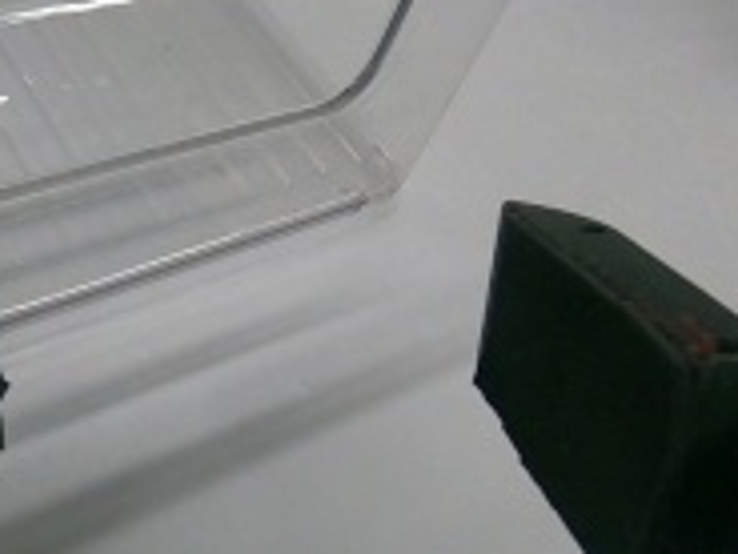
1. Guess how far the spot at pixel (575, 451) is from the lens. Answer in centimetres. Reply in plain English.
Looks like 9.8 cm.
2. Not the pixel distance, the real one: how far is the spot at pixel (639, 463) from the spot at pixel (98, 70)? Answer in centimetres. Reply in plain English.
About 15.5 cm.
3. I'm checking: the spot at pixel (475, 122) further than 35 cm from the camera? (Y/N)
N.
4. Estimate the distance from the camera to the spot at pixel (78, 210). Answer in centimetres. Reply in plain English.
Maybe 17.0 cm.
5. Which is the more faraway one, the spot at pixel (98, 70) or the spot at pixel (286, 467)? Reply in plain English.
I'd go with the spot at pixel (98, 70).
6. If you stretched a string from the spot at pixel (575, 451) straight to the spot at pixel (286, 467), how long would it be? Answer in centimetres. Reply in plain English.
Estimated: 6.9 cm.
